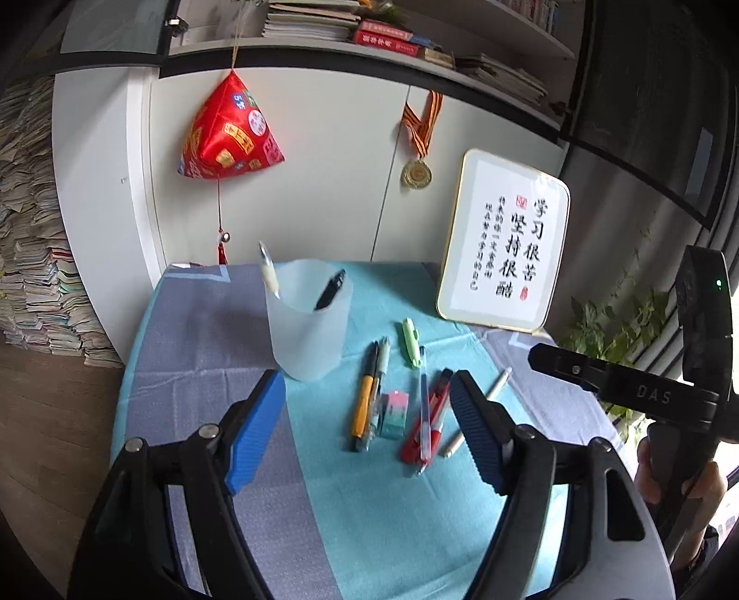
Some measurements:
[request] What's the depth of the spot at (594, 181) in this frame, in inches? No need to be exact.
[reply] 23 inches from the camera.
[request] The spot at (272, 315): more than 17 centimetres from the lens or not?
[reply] Yes.
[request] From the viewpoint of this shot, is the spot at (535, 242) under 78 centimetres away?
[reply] Yes.
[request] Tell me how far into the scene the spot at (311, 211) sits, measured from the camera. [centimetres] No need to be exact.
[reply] 58 centimetres from the camera.
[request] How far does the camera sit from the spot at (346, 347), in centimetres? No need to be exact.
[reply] Roughly 31 centimetres from the viewpoint.
